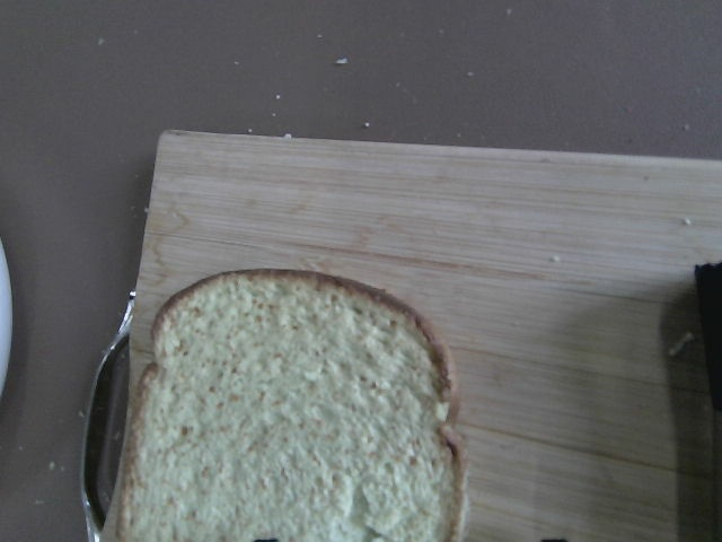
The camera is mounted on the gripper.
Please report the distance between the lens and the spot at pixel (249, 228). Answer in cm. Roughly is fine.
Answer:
19
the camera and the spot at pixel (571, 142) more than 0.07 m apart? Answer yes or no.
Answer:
yes
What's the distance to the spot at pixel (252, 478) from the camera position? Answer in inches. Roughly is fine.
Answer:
7
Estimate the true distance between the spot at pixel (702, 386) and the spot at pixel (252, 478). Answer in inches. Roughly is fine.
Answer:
5
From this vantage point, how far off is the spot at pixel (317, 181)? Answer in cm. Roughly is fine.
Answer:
19
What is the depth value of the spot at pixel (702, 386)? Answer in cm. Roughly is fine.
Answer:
14
